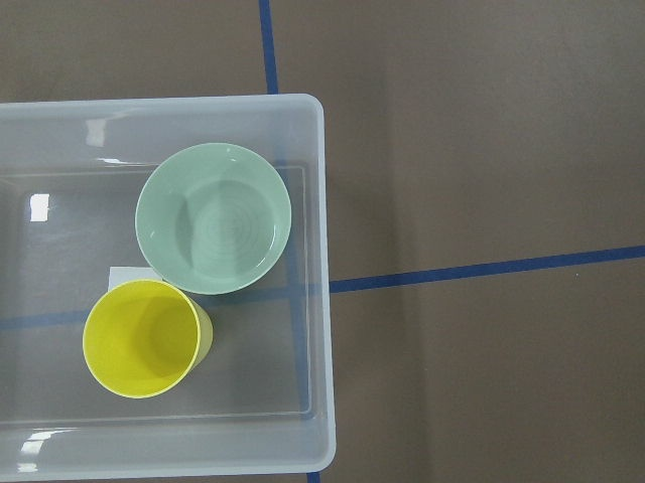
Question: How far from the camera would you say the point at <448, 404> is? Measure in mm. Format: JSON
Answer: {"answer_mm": 380}

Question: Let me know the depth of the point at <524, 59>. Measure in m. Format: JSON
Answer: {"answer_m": 0.437}

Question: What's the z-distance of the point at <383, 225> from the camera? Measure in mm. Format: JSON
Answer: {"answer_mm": 407}

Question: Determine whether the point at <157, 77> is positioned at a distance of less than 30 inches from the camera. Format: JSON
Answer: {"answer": true}

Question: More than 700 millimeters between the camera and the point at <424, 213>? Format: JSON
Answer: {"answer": false}

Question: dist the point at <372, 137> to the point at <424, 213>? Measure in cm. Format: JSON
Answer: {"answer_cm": 8.4}

